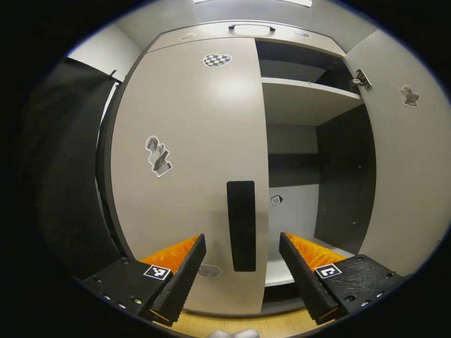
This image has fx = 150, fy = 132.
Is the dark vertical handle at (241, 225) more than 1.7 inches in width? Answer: no
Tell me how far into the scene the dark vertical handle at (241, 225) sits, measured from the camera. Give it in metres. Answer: 0.174 metres.
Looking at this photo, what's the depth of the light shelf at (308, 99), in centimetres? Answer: Around 25.8 centimetres.
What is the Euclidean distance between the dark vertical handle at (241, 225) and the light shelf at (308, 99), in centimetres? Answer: ~29.2 centimetres
